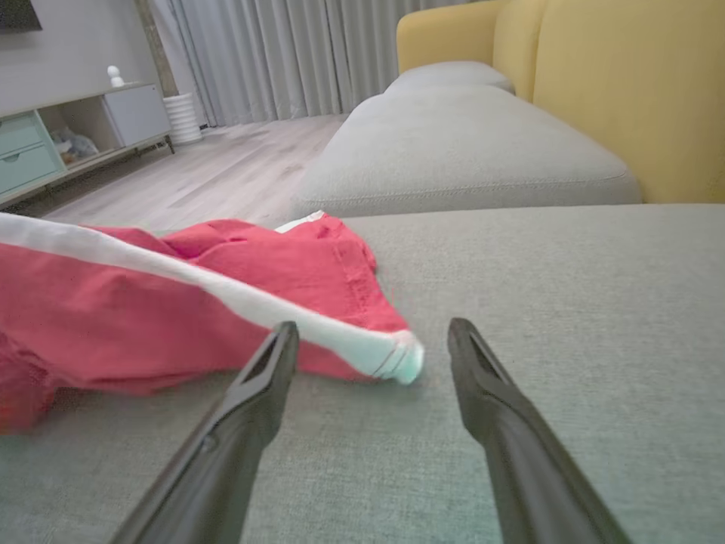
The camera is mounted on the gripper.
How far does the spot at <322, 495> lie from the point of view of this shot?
151 mm.
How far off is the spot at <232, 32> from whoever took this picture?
3424 mm.
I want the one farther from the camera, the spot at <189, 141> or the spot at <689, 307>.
The spot at <189, 141>.
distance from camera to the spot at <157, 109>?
2728 mm.
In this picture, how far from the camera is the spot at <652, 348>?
193 mm.
